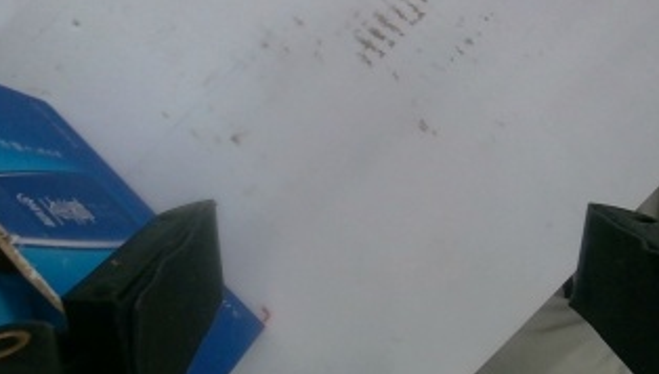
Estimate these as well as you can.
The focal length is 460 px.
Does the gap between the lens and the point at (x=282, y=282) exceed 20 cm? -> Yes
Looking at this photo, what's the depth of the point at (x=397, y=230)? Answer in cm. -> About 34.6 cm
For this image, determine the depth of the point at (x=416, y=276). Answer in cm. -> About 34.4 cm
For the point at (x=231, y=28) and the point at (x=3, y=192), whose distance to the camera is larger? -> The point at (x=231, y=28)
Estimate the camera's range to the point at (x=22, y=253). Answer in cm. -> About 19.3 cm
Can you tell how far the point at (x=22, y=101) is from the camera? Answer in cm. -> About 32.7 cm
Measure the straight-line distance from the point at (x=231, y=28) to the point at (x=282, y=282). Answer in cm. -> About 20.0 cm
